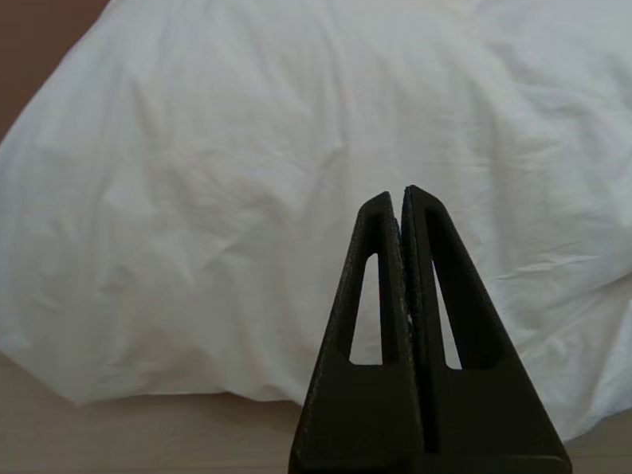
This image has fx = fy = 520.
How far off is the point at (x=329, y=34) from whoever took this picture, in centimeters? Answer in JSON.
Answer: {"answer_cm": 48.6}
What's the z-distance of the hanging duvet at (x=337, y=119) from the camera, in centimeters? Answer in JSON.
Answer: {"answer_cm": 47.8}
please estimate depth for the point at (x=201, y=300)
I need it in centimeters. Answer in JSON.
Answer: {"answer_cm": 55.6}
The point at (x=590, y=374) is how far from the camera, in centimeters? Answer in JSON.
Answer: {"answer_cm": 47.5}
closer to camera: the point at (x=268, y=316) or the point at (x=37, y=37)? Answer in JSON.
Answer: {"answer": "point at (x=268, y=316)"}
how far away is the point at (x=304, y=188) from the camera in this shot
I need it in centimeters. Answer in JSON.
Answer: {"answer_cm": 49.2}
Need depth of the point at (x=542, y=0) from the camera. I need it in centimeters. Answer in JSON.
Answer: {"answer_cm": 48.1}
